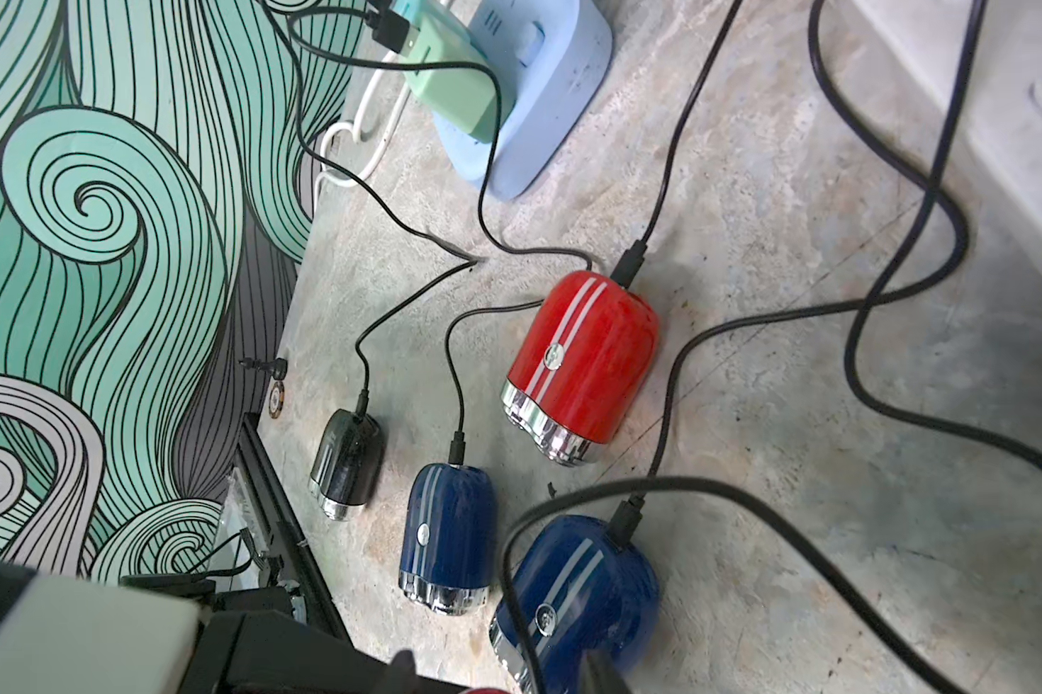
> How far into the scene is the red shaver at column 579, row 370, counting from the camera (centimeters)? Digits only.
18.4
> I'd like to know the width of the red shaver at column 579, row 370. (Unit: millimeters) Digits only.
49
